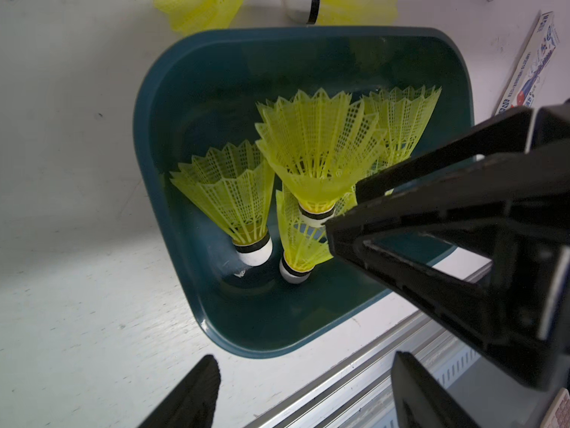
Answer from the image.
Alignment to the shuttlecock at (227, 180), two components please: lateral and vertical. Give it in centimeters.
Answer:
Left 4.5 cm; up 4.5 cm
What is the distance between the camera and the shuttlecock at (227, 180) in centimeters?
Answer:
13.7 cm
